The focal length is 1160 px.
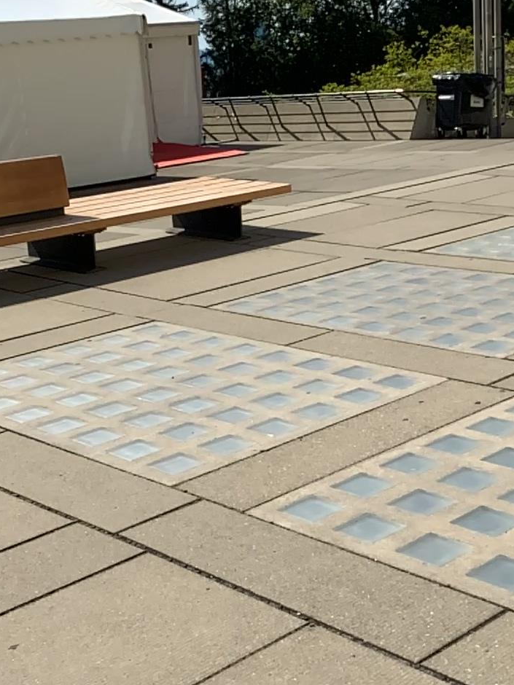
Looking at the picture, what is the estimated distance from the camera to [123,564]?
3.64 m

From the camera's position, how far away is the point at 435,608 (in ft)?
10.4

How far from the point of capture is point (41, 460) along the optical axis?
15.1 ft

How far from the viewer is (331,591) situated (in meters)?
3.32
